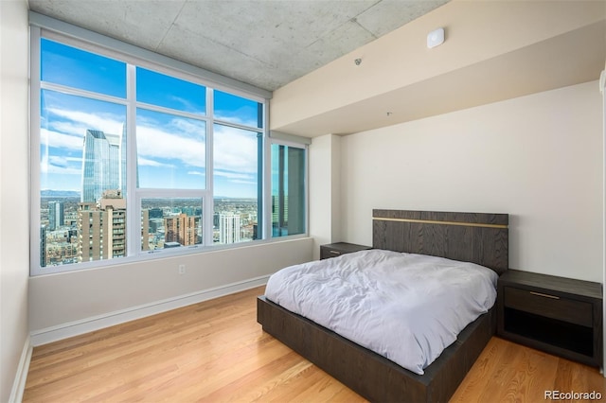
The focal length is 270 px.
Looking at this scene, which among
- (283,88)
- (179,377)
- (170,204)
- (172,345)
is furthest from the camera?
(283,88)

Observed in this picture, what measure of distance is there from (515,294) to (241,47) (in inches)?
143

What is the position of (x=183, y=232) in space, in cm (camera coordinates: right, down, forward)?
(-151, 39, 342)

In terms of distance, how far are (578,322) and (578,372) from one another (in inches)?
14.1

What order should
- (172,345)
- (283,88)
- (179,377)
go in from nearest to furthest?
(179,377), (172,345), (283,88)

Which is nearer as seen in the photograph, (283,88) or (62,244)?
(62,244)

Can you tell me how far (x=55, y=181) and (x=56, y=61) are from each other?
1155 mm

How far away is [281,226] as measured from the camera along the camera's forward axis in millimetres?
4531

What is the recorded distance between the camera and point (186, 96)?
3.45m

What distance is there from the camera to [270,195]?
14.1 ft

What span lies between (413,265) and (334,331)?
139 centimetres

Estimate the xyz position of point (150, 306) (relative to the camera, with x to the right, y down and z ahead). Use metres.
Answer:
(-1.70, 1.16, 3.02)

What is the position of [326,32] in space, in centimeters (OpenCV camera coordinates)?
(23, -168, 269)

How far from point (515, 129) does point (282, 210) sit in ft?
10.6

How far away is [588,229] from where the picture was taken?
98.5 inches

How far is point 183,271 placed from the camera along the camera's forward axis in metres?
3.27

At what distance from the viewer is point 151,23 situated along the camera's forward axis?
2.57m

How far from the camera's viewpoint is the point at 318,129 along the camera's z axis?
416 cm

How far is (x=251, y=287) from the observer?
12.9 feet

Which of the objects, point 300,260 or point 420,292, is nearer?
point 420,292

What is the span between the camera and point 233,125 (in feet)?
12.8

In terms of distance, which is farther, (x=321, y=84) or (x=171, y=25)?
(x=321, y=84)

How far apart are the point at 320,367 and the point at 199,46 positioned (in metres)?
3.32
